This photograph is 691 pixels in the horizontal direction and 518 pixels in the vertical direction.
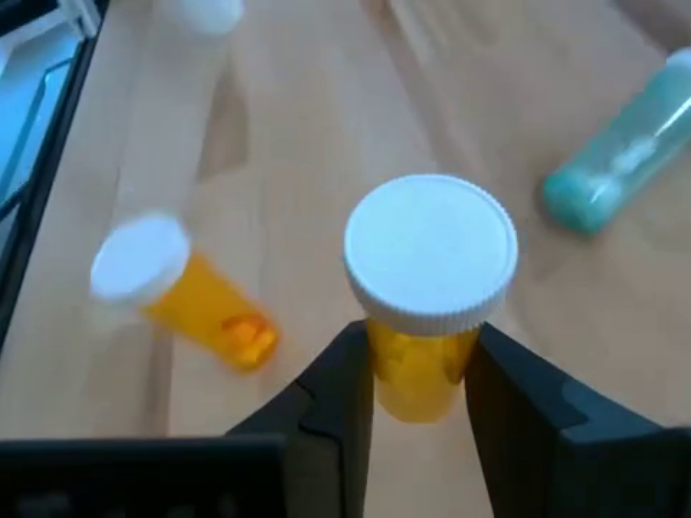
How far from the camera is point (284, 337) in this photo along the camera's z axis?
0.547 feet

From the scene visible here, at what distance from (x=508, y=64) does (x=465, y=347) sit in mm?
161

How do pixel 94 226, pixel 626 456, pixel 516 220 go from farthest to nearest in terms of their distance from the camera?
pixel 94 226
pixel 516 220
pixel 626 456

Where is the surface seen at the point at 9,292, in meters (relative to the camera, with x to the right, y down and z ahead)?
(-0.168, 0.017, 0.242)

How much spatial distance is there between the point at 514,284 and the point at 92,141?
27.6 centimetres

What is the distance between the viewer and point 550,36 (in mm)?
200

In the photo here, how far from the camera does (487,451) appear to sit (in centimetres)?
8.3

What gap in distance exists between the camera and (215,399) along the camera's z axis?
16.3 cm

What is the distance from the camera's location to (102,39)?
0.391m

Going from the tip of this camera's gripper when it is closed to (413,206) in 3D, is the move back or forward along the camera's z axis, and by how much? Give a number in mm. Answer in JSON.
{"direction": "back", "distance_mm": 37}

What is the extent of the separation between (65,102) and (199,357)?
0.272 meters

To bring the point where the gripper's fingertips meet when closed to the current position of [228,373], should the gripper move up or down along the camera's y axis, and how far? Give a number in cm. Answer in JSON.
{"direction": "down", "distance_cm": 2.2}

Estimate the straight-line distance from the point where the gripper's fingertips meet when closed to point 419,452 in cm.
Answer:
4.1

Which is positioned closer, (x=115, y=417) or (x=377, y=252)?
(x=377, y=252)

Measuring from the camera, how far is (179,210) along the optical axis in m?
0.230

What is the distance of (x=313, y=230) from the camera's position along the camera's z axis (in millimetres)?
190

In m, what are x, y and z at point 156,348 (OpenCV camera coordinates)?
(-0.074, 0.035, 0.186)

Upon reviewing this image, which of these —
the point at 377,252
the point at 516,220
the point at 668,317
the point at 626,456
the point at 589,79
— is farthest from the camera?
the point at 589,79

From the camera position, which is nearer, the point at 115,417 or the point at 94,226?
the point at 115,417

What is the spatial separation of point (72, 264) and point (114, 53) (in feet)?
0.688

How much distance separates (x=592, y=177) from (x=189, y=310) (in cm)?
12.7

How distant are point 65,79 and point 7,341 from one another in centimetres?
23.7

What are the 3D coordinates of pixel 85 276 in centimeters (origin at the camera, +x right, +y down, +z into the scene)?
(-12.3, 0.9, 22.8)

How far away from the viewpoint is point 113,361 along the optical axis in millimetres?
191

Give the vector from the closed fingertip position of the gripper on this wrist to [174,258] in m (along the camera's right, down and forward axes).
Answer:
(-0.062, -0.019, 0.015)

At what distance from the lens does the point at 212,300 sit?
141 millimetres
